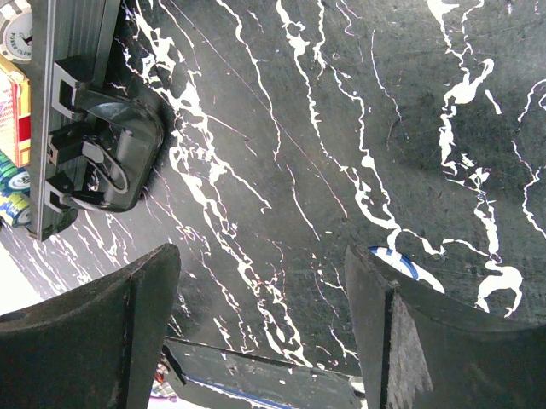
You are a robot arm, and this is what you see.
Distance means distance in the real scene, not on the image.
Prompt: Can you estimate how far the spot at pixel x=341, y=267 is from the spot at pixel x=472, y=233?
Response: About 9 centimeters.

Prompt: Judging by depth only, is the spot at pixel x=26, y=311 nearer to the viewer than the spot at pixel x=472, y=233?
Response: Yes.

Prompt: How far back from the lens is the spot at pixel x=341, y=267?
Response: About 24 centimeters.

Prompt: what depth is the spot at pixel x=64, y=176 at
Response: About 31 centimeters.

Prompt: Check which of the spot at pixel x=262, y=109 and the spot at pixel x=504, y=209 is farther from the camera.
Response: The spot at pixel x=262, y=109.

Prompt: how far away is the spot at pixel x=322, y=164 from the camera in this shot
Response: About 21 centimeters.

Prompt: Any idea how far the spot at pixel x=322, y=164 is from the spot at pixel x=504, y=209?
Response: About 9 centimeters.

